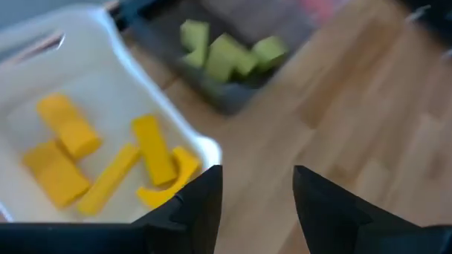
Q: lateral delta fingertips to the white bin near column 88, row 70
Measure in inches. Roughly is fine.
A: Maybe 7 inches left.
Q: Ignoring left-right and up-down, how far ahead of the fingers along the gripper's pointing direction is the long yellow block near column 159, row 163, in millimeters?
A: Something like 126 millimeters.
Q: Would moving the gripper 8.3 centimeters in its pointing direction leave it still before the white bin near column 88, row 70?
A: yes
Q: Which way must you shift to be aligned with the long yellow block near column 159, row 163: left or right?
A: Left, I think.
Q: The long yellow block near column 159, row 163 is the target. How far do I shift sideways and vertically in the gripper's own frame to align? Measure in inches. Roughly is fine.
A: It's 4 inches left and 2 inches down.
